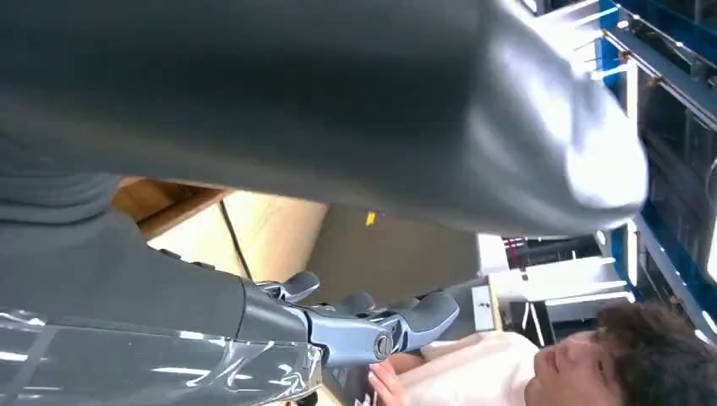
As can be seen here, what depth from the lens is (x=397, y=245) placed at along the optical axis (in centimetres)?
41.0

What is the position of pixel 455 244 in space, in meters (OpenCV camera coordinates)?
(0.092, 0.036, 0.348)

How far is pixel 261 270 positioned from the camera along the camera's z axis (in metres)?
0.449

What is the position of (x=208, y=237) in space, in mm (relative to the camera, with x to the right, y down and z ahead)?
(-157, 33, 381)

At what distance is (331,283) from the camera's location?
442mm

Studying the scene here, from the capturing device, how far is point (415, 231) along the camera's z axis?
406 millimetres

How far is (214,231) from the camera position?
390 mm

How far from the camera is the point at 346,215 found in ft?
1.798

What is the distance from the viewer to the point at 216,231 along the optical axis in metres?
0.394

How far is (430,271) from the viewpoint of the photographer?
1.130 feet

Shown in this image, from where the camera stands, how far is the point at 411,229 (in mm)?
413

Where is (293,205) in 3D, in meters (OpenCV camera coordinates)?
(-0.097, 0.000, 0.545)
